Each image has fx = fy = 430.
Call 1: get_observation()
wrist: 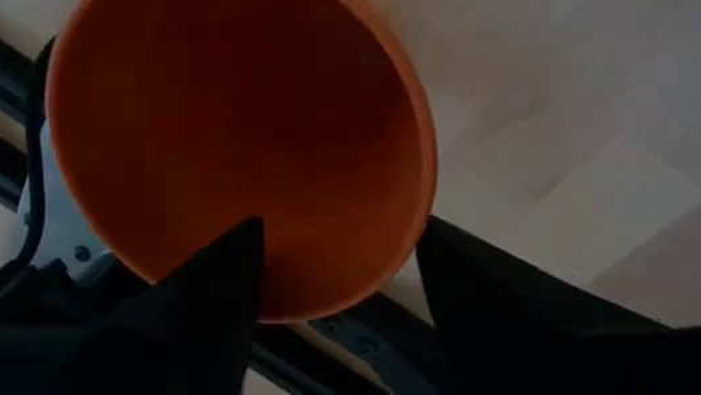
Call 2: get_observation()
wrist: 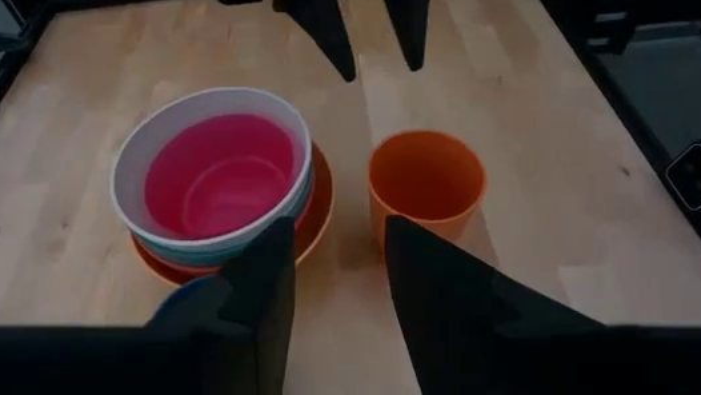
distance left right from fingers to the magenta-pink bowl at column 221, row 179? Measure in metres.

left: 0.078

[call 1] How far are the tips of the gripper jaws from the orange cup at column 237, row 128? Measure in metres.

0.052

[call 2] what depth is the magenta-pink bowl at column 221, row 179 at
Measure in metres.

0.383

